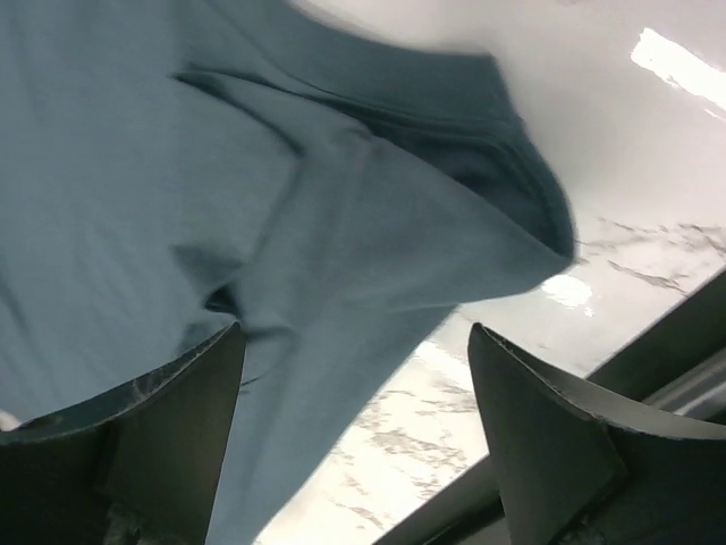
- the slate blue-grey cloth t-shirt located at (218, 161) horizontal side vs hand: left
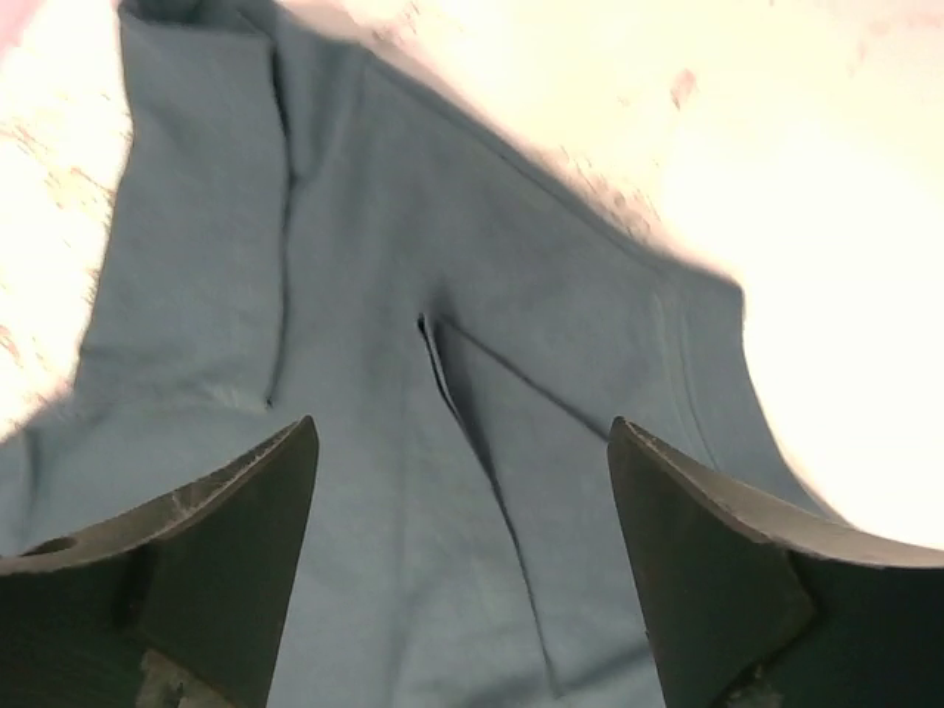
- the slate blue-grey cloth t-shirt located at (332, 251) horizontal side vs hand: left
